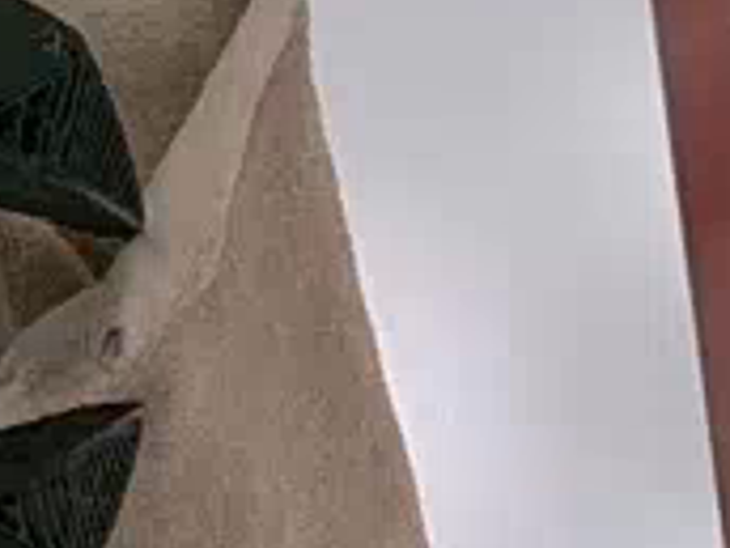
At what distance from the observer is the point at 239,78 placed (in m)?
0.294

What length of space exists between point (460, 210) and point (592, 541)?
0.695 ft

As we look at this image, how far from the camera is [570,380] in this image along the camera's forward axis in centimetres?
46.3

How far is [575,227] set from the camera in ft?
1.494

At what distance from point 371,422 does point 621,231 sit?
0.690 feet

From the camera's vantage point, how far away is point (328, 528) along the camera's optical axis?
330 mm

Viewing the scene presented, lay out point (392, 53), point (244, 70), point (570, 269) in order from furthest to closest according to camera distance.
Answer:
point (570, 269)
point (392, 53)
point (244, 70)

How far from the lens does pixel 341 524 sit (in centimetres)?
33.4

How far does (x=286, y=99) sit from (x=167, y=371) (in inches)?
3.88

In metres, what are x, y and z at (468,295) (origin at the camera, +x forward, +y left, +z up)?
(0.408, -0.047, -0.010)

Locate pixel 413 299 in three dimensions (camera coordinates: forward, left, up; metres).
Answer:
(0.386, -0.021, -0.011)

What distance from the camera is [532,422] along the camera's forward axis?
0.444 metres

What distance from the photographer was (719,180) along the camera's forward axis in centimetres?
253.1

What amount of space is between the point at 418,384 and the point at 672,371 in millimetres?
214

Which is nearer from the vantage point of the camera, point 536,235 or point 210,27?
point 210,27

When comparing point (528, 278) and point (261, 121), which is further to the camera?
point (528, 278)

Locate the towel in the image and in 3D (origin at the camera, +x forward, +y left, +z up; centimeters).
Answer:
(290, 452), at (32.1, 2.5, -6.2)

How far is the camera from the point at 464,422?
41.1cm
